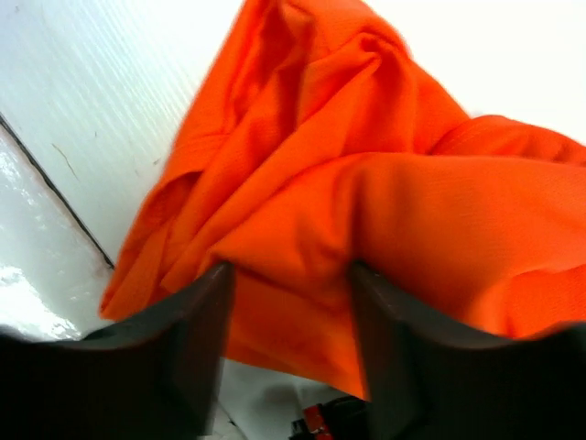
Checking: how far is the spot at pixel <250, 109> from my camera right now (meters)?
0.139
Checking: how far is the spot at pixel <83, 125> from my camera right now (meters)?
0.148
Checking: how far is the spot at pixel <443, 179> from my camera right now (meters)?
0.121
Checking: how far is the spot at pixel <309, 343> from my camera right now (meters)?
0.142
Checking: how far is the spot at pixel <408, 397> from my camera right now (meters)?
0.073
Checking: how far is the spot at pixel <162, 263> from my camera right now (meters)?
0.141
